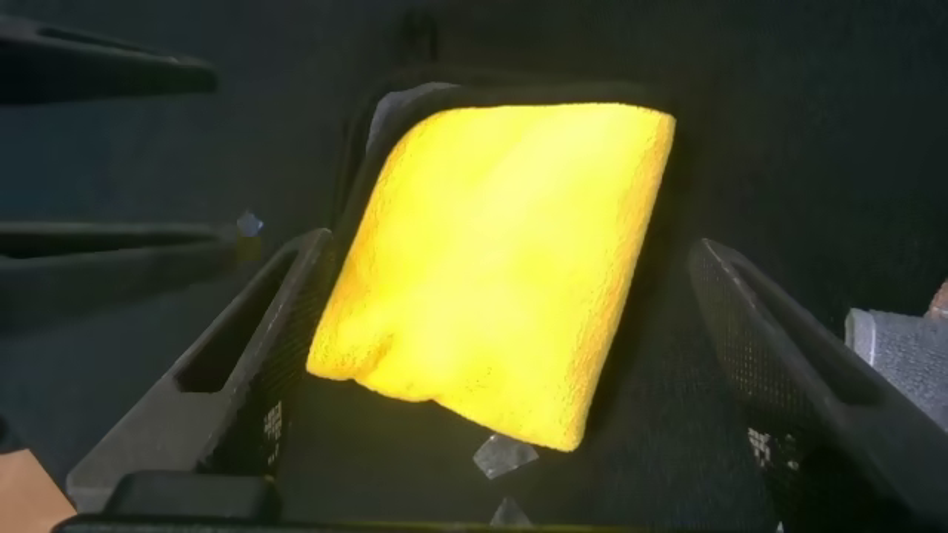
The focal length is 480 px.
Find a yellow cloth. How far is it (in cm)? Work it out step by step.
Location: (468, 323)
Edge pixels: (442, 404), (537, 106)
Span in pixels = √((537 − 442)² + (404 − 106)²) = 313 px
Real span ≈ 12.6 cm
Depth = focal length × real span / span in pixels = 480 × 12.6 / 313 = 19.3 cm
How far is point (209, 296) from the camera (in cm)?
29.6
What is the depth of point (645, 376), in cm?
20.9
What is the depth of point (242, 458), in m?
0.075
